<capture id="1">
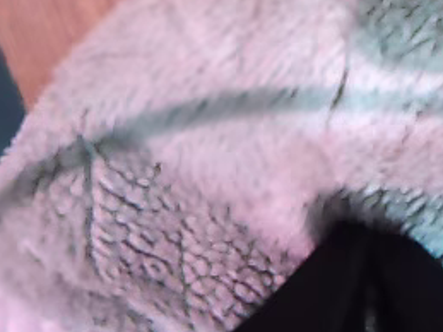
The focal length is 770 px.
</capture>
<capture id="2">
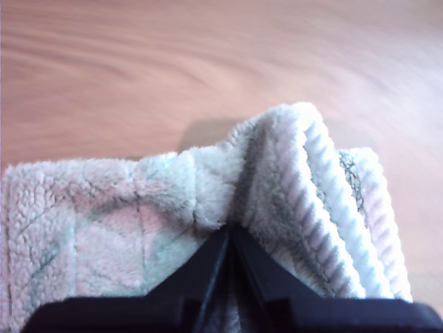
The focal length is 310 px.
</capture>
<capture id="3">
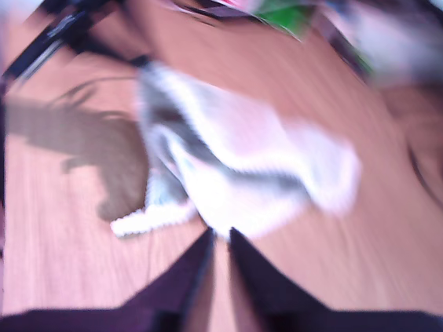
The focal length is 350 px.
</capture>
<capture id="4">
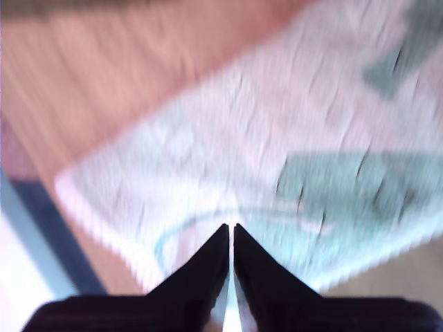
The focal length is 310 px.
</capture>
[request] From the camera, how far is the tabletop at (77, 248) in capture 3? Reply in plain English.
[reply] It's 0.291 m away.
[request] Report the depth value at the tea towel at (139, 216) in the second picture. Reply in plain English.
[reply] It's 0.110 m away.
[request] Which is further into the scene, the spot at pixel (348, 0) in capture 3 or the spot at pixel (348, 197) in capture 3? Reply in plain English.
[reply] It's the spot at pixel (348, 0) in capture 3.
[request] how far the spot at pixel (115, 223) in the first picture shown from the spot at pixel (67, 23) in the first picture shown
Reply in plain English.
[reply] About 0.035 m apart.
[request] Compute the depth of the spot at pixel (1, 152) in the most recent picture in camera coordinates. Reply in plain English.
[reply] The spot at pixel (1, 152) in the most recent picture sits about 0.198 m away.
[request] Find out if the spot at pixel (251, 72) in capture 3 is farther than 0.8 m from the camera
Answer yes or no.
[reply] No.
